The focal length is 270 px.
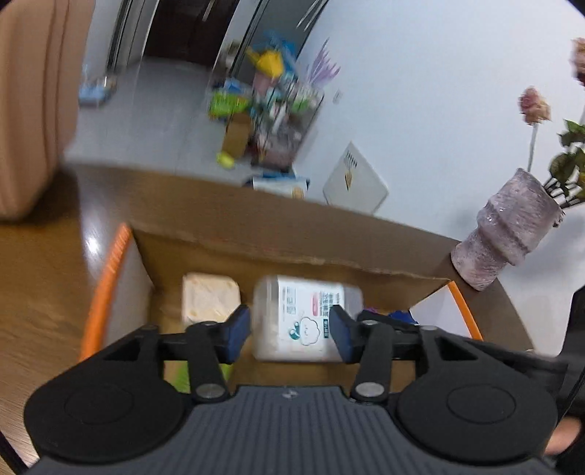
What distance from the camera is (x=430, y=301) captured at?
0.960 feet

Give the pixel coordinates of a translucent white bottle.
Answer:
(303, 317)

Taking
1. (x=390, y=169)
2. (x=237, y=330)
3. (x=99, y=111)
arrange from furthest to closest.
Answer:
(x=99, y=111) → (x=390, y=169) → (x=237, y=330)

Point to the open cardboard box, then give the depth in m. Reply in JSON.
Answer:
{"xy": [244, 261], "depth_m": 0.204}

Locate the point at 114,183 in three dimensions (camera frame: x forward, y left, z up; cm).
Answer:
(26.7, 20.7, 7.0)

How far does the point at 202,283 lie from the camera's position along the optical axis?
193mm

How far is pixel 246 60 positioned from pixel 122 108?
1.23 meters

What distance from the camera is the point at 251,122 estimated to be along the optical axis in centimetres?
184.1

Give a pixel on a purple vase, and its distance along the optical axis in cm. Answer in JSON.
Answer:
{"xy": [504, 237], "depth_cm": 37.3}

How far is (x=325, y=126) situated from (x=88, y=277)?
1.61 m

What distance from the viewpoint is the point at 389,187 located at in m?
1.03

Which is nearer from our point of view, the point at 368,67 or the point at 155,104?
the point at 368,67

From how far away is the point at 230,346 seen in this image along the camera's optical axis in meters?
0.09

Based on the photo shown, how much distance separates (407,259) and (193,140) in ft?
6.25

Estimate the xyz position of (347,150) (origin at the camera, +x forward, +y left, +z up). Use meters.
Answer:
(1.293, -0.282, 0.464)

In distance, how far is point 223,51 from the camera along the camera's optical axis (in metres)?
3.27

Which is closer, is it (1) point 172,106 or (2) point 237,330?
(2) point 237,330

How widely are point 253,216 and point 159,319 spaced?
17.6cm

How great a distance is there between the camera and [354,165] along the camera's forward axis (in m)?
1.23

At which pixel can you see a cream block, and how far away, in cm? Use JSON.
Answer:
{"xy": [210, 299], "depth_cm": 18.8}

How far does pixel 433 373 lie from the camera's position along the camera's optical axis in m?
0.06
